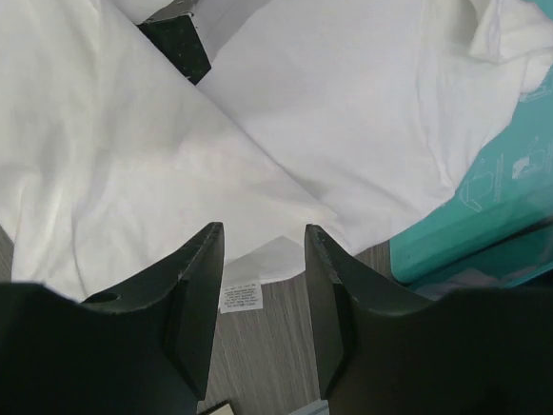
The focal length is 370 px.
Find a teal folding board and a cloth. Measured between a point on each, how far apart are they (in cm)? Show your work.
Teal folding board: pixel (517, 184), depth ≈ 39.4 cm
Cloth: pixel (100, 158), depth ≈ 22.6 cm
Offset in the image plane ≈ 36.8 cm
Depth offset = 39.4 − 22.6 = 16.8 cm
Straight-line distance = √(offset in the image plane² + depth offset²) = √(36.8² + 16.8²) = 40.5 cm
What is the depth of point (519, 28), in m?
0.296
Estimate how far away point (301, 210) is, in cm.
28.8
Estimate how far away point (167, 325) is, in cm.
6.8
